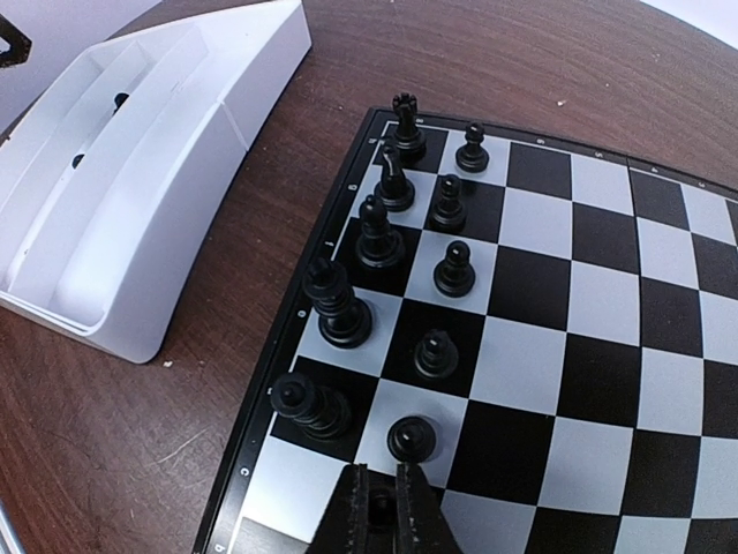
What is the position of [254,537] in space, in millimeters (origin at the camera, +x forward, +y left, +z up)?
(109, 42, -90)

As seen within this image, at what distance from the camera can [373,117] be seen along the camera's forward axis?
0.650ft

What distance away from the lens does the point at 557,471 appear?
0.358ft

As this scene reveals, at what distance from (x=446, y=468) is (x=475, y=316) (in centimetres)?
5.5

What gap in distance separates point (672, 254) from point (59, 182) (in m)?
0.407

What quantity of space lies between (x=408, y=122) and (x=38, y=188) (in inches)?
11.31

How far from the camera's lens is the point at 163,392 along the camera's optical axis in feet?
0.509

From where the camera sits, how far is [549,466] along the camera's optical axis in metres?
0.110

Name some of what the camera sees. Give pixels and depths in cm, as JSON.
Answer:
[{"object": "board", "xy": [600, 289], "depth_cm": 13.7}]

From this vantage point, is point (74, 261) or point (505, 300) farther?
point (74, 261)

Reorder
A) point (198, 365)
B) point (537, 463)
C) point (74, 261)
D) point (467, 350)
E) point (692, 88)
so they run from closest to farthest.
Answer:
1. point (537, 463)
2. point (467, 350)
3. point (198, 365)
4. point (74, 261)
5. point (692, 88)

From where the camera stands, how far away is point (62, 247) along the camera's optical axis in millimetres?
191

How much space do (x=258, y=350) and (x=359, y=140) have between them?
4.44 inches

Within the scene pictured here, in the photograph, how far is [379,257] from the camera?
0.146 meters

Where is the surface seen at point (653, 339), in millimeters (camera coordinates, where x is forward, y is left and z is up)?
(124, -108, -25)

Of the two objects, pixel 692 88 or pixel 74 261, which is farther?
pixel 692 88

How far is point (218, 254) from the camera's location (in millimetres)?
187

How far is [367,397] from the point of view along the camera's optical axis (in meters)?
0.130
